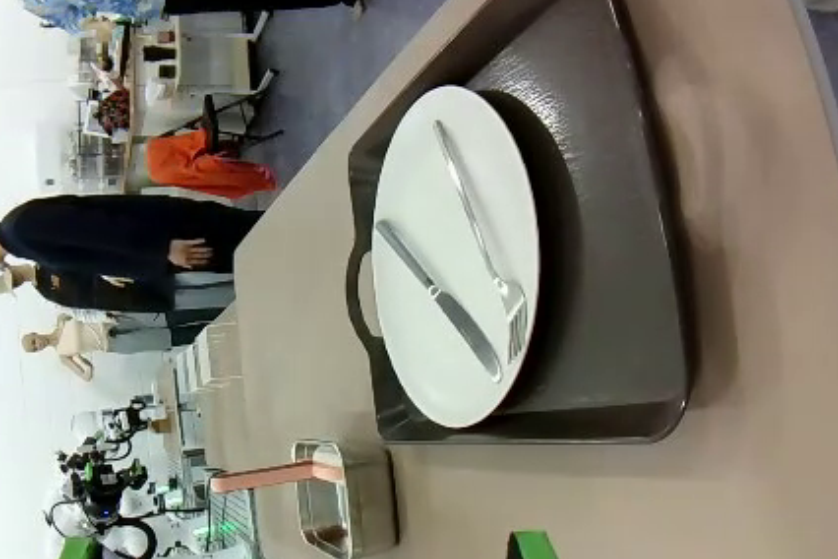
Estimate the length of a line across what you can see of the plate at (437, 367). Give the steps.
True size ≈ 25.5 cm
Edges: (455, 87), (455, 426)
Apparent size = 426 - 87 = 339 px
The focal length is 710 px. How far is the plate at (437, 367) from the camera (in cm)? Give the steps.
Distance from the camera = focal length × true size / apparent size = 710 × 25.5 / 339 = 53.4 cm
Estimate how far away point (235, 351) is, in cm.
224.3
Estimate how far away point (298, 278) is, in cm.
98.0
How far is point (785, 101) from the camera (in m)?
0.26
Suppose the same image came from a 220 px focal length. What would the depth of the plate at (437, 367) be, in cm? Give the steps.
Distance from the camera = focal length × true size / apparent size = 220 × 25.5 / 339 = 16.5 cm
